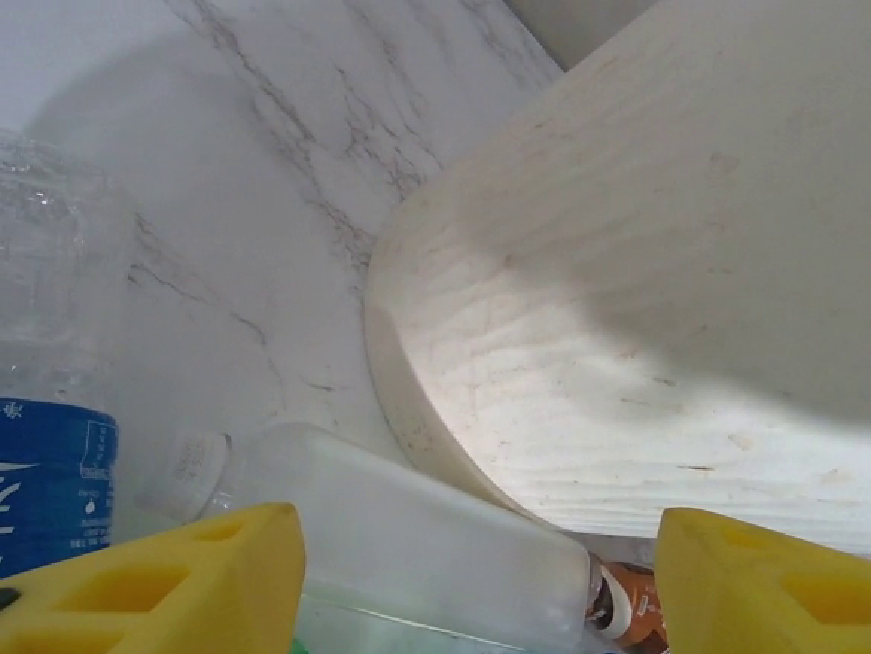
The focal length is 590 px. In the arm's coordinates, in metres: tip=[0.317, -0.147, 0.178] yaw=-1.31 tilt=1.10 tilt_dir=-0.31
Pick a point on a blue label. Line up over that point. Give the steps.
Blue label: pixel (57, 449)
Spot straight below the gripper: (143, 540)
Offset right in the picture ≈ -0.042 m
Offset up in the picture ≈ 0.021 m
Picture right, in the arm's axes = (cos(yaw), sin(yaw)) = (cos(-1.31), sin(-1.31)) = (0.258, -0.966)
Picture up, in the arm's axes = (-sin(yaw), cos(yaw)) = (0.966, 0.258)
Move = offset right × picture right + offset up × picture up = -0.042 × (0.258, -0.966) + 0.021 × (0.966, 0.258) = (0.009, 0.046) m
New position = tip + move = (0.317, -0.147) + (0.009, 0.046) = (0.326, -0.101) m
Length of the move = √(0.009² + 0.046²) = 0.047 m
Already lined up (within 0.02 m)? 0.047 ≥ 0.02, so no
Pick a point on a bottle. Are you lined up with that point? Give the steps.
Bottle: pixel (395, 516)
Spot straight below the gripper: (143, 540)
Offset right in the picture ≈ 0.081 m
Offset up in the picture ≈ 0.012 m
Picture right, in the arm's axes = (cos(yaw), sin(yaw)) = (cos(-1.31), sin(-1.31)) = (0.258, -0.966)
Picture up, in the arm's axes = (-sin(yaw), cos(yaw)) = (0.966, 0.258)
Move = offset right × picture right + offset up × picture up = 0.081 × (0.258, -0.966) + 0.012 × (0.966, 0.258) = (0.032, -0.075) m
New position = tip + move = (0.317, -0.147) + (0.032, -0.075) = (0.349, -0.222) m
Length of the move = √(0.032² + (-0.075)²) = 0.082 m
Lined up (within 0.02 m)? 0.082 ≥ 0.02, so no
